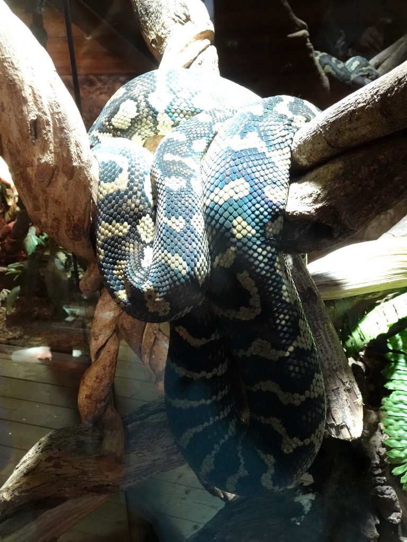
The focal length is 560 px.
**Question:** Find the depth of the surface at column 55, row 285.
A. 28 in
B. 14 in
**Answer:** A

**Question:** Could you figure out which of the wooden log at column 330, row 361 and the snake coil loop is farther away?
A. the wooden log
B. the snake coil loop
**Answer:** A

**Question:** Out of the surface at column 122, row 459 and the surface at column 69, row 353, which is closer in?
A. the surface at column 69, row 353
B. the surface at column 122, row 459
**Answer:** B

